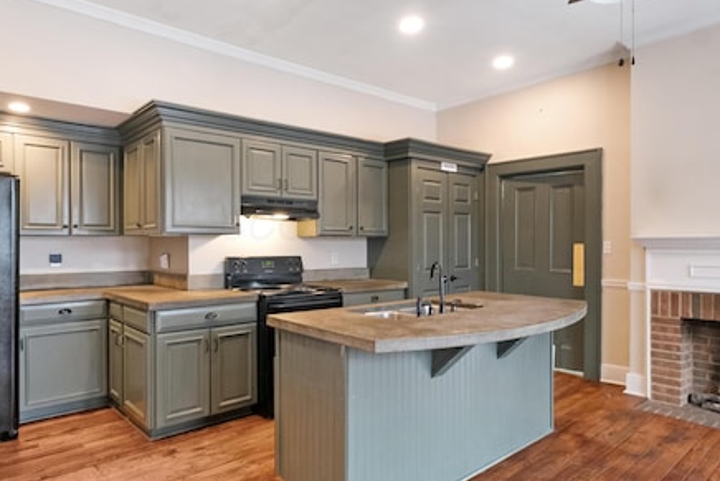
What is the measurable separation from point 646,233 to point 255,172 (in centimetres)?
319

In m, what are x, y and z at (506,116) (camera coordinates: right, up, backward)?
(1.52, 1.31, -5.24)

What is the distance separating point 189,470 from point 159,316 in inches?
36.8

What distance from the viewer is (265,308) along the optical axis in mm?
3602

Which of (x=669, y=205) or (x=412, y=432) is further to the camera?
(x=669, y=205)

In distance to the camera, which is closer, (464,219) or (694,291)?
(694,291)

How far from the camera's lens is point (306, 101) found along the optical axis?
466 cm

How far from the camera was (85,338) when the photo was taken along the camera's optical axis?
3507 mm

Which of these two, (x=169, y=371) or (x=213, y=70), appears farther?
(x=213, y=70)

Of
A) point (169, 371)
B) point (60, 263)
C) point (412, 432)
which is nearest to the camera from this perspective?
point (412, 432)

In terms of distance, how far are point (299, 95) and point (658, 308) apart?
140 inches

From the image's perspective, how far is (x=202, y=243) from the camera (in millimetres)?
3830

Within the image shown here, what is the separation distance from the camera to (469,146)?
5.56m

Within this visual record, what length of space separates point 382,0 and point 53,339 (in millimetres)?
3301

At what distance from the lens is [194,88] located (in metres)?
3.84

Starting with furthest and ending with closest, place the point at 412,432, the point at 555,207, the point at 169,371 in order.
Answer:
1. the point at 555,207
2. the point at 169,371
3. the point at 412,432

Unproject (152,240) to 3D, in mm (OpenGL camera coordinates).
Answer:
(-1861, 3, -4248)

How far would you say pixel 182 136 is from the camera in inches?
134

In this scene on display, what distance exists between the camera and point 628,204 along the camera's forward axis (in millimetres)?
4347

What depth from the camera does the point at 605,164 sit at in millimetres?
4506

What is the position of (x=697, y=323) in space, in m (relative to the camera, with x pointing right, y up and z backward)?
(2.69, -0.65, -4.15)

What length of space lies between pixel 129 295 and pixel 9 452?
115 cm

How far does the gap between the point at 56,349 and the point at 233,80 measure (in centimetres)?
252
